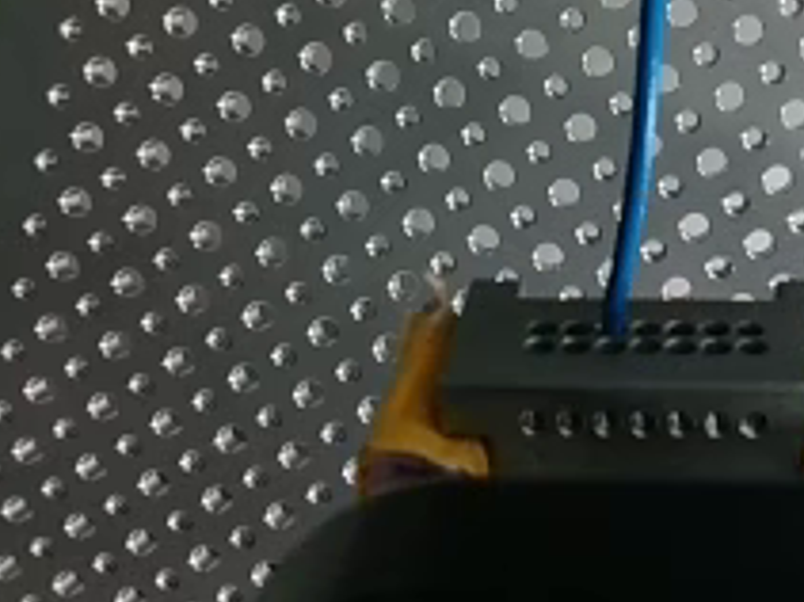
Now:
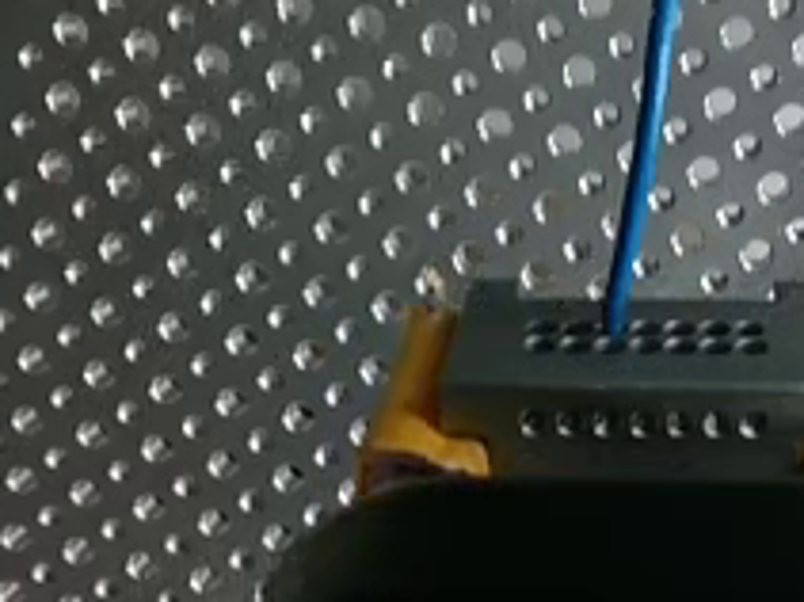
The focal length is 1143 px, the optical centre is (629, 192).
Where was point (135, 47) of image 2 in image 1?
[134, 202]
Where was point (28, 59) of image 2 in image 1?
[29, 215]
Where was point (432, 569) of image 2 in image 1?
on the gripper
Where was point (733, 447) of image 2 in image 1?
on the gripper
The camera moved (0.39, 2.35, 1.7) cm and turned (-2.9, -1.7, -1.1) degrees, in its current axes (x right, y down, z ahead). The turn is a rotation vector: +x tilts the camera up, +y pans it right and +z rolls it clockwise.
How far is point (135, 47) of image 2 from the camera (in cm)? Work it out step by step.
Match in image 1: (134, 202)
Lens distortion: small
With the camera's turn undone = (134, 202) rotated by (2.9, 1.7, 1.1) degrees = (174, 135)
Disparity in y = 135 - 47 = 88 px
Pixels from centre = 135 - 192 = -57 px
Depth = (focal length * move down - pixels from centre * move ahead) / disparity = (1143 * 2.35 - (-57) * 1.7) / 88 = (2686.05 - (-96.9)) / 88 = 2782.95 / 88 = 31.6 cm
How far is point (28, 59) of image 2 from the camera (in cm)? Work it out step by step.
Match in image 1: (29, 215)
Lens distortion: small
With the camera's turn undone = (29, 215) rotated by (2.9, 1.7, 1.1) degrees = (72, 146)
Disparity in y = 146 - 59 = 87 px
Pixels from centre = 146 - 192 = -46 px
Depth = (focal length * move down - pixels from centre * move ahead) / disparity = (1143 * 2.35 - (-46) * 1.7) / 87 = (2686.05 - (-78.2)) / 87 = 2764.25 / 87 = 31.8 cm
